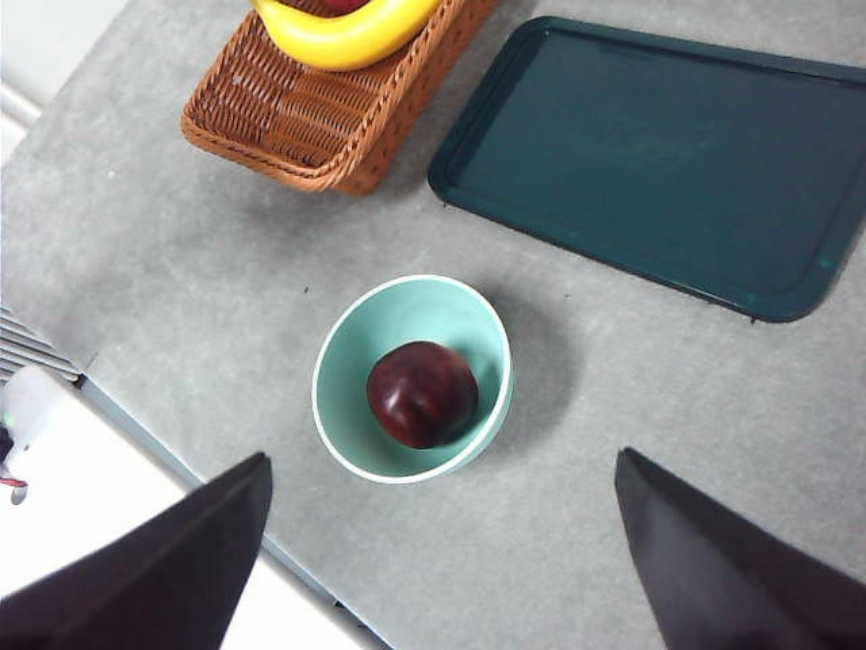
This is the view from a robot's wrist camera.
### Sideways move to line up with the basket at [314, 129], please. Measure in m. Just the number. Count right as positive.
-0.107

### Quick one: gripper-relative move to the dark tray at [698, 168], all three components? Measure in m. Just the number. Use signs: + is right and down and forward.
[0.154, -0.025, 0.275]

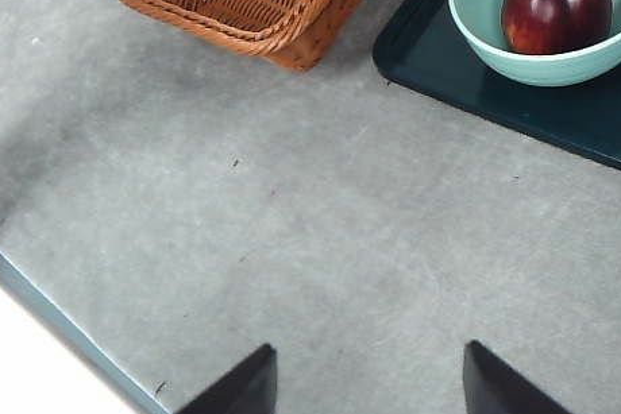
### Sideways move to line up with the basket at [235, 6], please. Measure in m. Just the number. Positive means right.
-0.106

